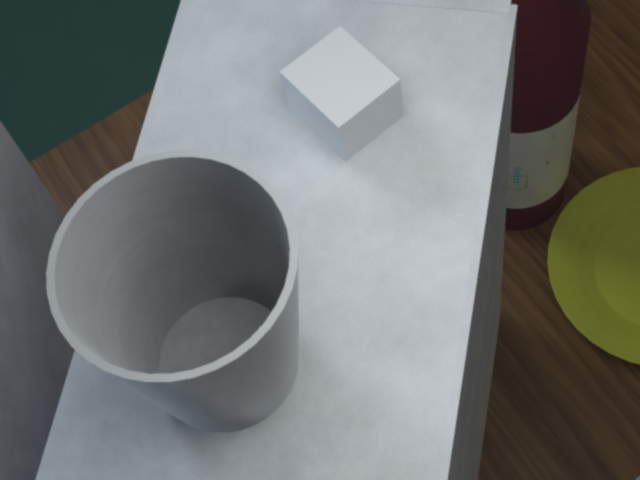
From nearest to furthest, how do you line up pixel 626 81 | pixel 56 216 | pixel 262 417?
pixel 262 417, pixel 56 216, pixel 626 81

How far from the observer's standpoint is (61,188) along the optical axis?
3.374 ft

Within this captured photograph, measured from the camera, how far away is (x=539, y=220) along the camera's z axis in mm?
947

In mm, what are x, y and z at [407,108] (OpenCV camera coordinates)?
(42, -63, 544)

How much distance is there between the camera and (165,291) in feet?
1.596

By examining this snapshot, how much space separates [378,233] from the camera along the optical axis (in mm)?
516

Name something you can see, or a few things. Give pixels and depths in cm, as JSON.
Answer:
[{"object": "cup", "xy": [183, 286], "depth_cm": 49.2}]

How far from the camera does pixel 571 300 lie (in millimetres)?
905

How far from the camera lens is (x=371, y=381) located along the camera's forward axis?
48.5 cm

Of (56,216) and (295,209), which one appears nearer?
(295,209)

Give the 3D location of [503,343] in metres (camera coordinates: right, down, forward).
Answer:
(0.147, 0.083, 0.912)

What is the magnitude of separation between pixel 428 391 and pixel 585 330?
1.442 feet

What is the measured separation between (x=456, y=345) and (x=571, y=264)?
459 millimetres

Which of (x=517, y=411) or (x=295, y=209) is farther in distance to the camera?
(x=517, y=411)

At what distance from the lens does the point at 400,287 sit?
0.503 m

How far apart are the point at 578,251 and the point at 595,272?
2.2 cm

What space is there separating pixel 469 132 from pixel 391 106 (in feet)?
0.129

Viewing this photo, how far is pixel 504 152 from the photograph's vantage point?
0.623 meters
